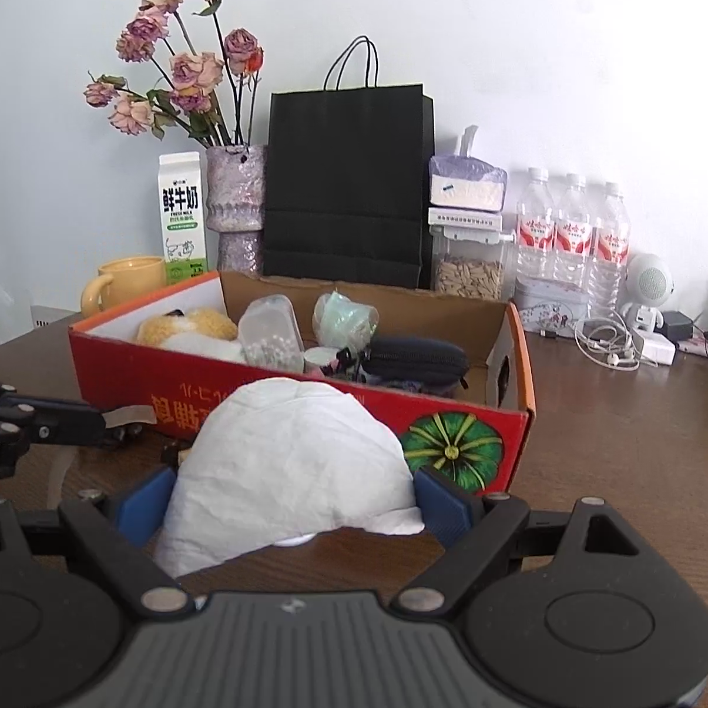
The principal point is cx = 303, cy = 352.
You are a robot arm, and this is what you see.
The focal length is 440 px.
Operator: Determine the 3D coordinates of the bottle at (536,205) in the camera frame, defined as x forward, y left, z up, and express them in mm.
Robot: (552, -362, 245)
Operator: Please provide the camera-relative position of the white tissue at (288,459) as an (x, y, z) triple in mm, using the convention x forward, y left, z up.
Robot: (124, 2, -26)
